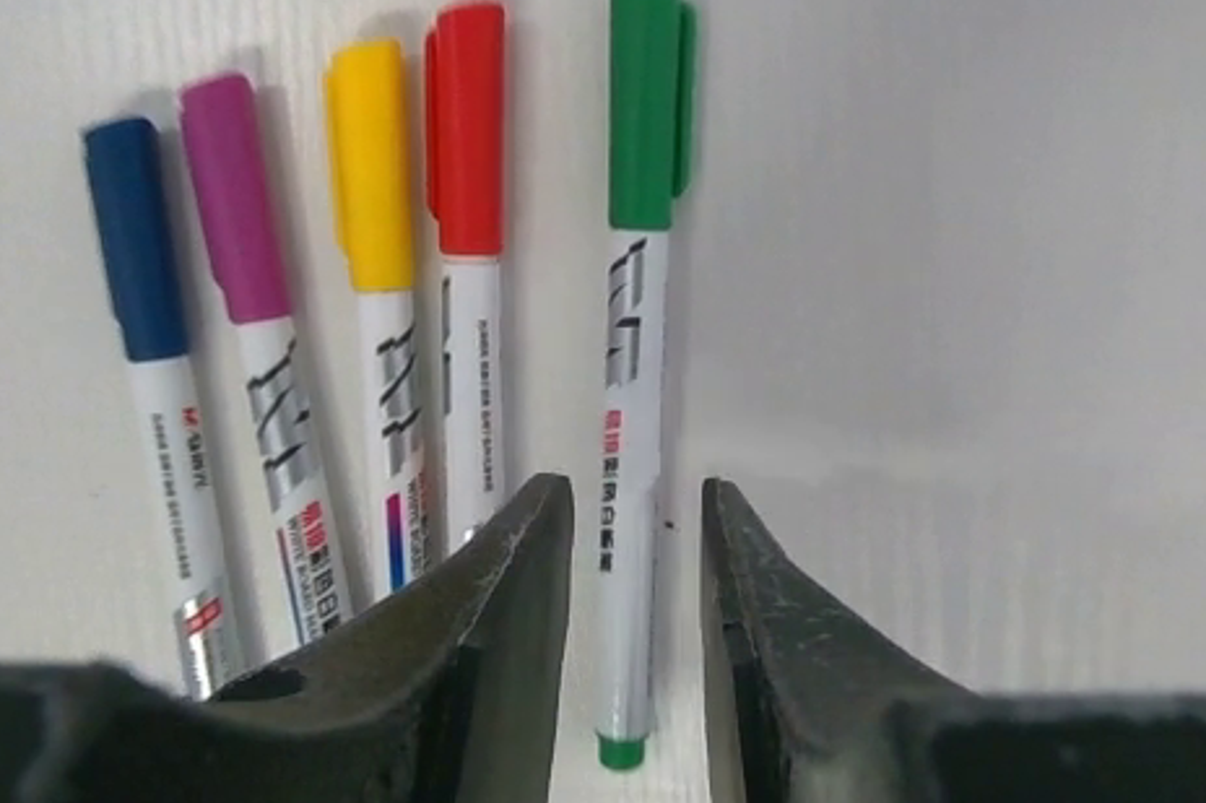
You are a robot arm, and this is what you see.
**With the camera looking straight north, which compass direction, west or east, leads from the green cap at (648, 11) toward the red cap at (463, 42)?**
west

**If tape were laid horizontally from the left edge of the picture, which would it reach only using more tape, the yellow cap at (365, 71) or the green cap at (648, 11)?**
the green cap

